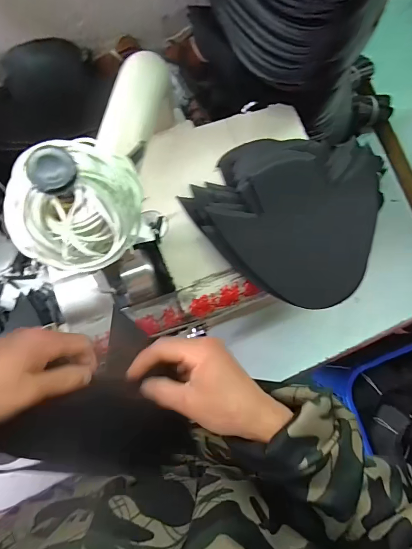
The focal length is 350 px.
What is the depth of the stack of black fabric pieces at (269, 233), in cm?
40.1
